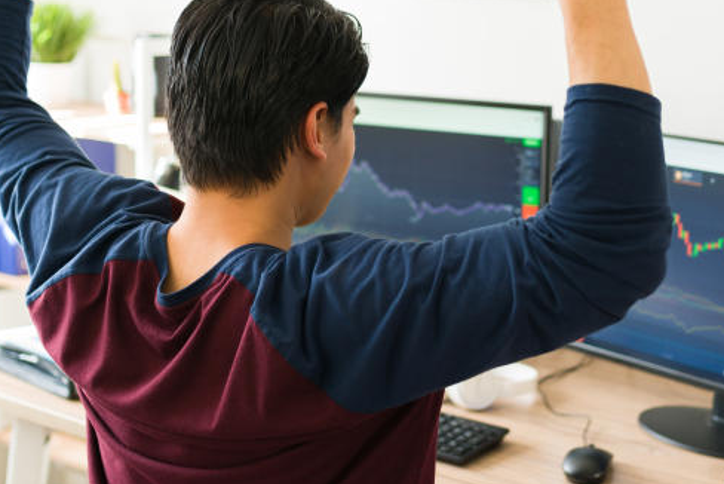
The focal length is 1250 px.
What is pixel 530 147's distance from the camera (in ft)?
6.46

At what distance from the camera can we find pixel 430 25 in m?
2.46

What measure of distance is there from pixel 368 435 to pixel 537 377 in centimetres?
97

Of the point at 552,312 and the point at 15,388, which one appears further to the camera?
the point at 15,388

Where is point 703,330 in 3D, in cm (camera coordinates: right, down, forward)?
(50, 13, 181)

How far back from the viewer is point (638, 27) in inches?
86.0

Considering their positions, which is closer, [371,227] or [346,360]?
[346,360]

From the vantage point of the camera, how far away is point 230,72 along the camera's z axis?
107cm

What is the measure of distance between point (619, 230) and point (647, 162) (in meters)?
0.06

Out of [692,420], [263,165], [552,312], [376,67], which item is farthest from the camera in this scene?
[376,67]

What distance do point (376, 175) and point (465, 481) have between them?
2.12 feet

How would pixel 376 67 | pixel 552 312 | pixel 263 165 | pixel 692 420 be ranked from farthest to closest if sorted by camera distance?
pixel 376 67 > pixel 692 420 > pixel 263 165 > pixel 552 312

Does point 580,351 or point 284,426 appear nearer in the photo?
point 284,426

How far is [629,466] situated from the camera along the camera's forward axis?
5.64 ft

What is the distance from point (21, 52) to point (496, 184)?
86 cm

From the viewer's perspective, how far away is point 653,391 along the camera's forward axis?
203 centimetres

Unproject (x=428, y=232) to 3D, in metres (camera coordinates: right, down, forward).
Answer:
(0.11, -0.02, 2.10)

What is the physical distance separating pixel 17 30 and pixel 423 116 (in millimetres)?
824

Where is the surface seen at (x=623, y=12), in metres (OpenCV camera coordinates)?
(0.20, -0.17, 0.93)

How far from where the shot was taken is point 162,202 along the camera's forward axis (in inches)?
49.7

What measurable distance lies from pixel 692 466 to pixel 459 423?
1.11 ft

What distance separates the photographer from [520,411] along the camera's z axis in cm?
193

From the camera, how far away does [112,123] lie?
2583mm
